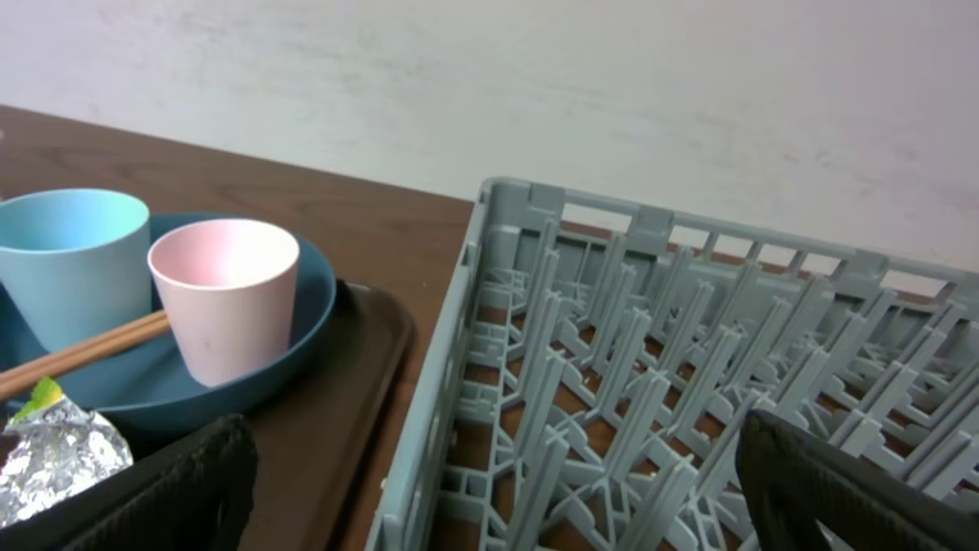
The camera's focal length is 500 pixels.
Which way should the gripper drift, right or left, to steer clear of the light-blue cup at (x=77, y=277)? Right
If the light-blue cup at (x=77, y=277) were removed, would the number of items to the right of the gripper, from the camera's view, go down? No
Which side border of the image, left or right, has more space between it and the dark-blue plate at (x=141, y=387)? Right
